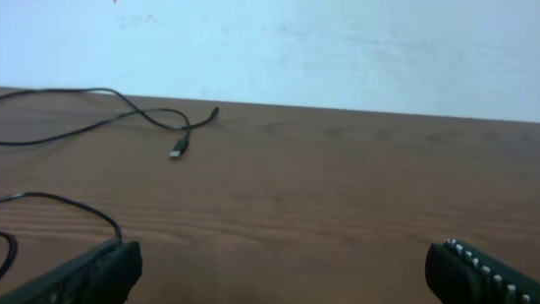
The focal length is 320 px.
The depth of the surface at (69, 18) is 53 centimeters.
The distance between the lens and the surface at (333, 191) is 42 centimeters.
From where the picture was taken, the surface at (263, 244) is about 33 centimeters away.
The direct distance between the surface at (93, 34) and the surface at (200, 66) works out to 18 centimeters.
The distance between the lens and the surface at (445, 56) is 60 centimeters.
